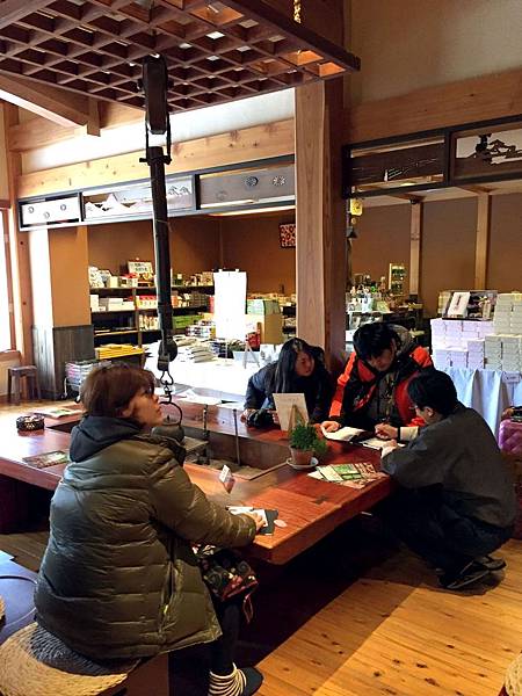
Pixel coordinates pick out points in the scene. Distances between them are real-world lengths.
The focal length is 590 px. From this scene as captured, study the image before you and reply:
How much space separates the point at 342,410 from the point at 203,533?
1.76 metres

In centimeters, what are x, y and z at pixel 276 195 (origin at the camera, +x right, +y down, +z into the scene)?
(12, -112, 432)

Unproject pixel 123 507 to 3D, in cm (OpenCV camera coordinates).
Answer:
(-39, 45, 164)

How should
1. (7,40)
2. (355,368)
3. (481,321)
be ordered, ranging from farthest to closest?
(481,321), (355,368), (7,40)

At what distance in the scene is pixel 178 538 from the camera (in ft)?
5.98

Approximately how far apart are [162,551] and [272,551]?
0.37 m

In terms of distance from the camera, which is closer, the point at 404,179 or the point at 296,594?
the point at 296,594

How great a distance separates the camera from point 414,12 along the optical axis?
12.5 feet

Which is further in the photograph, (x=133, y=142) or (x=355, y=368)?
(x=133, y=142)

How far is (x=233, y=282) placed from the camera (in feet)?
16.5

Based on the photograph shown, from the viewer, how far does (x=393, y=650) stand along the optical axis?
7.63 ft

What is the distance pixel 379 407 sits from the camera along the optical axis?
3328mm

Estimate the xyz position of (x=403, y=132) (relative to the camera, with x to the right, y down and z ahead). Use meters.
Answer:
(0.92, -1.39, 3.80)

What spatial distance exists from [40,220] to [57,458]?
15.0 feet

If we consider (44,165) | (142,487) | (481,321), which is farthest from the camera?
(44,165)

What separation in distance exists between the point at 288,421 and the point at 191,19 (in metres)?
1.85

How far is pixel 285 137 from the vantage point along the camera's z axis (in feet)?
14.0

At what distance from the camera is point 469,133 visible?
11.8 feet

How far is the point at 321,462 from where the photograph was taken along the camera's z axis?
2654 mm

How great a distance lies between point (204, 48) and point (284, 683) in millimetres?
2325

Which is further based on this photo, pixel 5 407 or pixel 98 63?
pixel 5 407

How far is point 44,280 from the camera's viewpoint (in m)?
7.12

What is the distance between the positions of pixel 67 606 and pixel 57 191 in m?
5.44
